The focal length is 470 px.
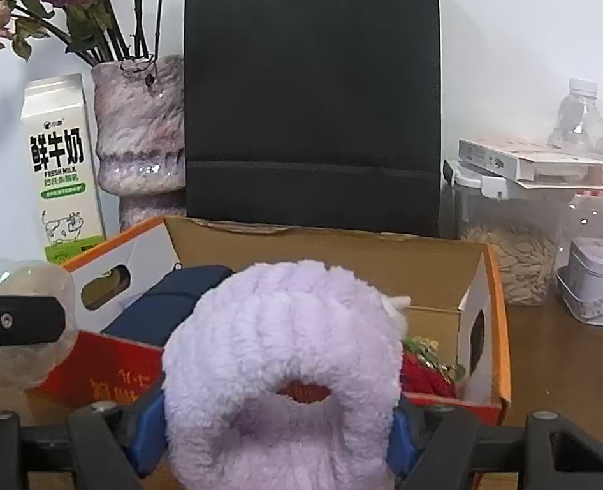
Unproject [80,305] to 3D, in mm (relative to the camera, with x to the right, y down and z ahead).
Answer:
(-181, 49, 358)

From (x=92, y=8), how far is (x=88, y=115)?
0.122 meters

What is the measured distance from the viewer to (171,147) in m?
0.474

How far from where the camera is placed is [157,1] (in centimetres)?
53.4

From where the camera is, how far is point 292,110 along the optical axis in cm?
42.9

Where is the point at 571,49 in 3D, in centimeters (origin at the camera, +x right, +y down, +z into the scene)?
(30.1, -22.0, 43.2)

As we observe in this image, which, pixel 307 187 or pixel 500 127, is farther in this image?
pixel 500 127

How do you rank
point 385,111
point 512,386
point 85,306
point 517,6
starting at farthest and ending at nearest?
point 517,6 > point 385,111 > point 85,306 > point 512,386

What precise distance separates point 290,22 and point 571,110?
310 millimetres

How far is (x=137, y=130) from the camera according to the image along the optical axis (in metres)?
0.457

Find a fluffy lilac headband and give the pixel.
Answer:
[282,388]

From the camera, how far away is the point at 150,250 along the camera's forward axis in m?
0.456

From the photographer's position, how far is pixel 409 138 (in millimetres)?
401

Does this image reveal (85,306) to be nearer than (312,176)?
Yes

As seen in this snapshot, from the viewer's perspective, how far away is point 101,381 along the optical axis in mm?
265

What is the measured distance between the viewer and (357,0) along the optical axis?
1.239 feet

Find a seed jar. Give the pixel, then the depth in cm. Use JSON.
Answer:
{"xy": [508, 254], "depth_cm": 41.2}

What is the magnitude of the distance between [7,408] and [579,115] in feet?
1.944

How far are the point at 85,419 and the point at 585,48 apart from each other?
1.839ft
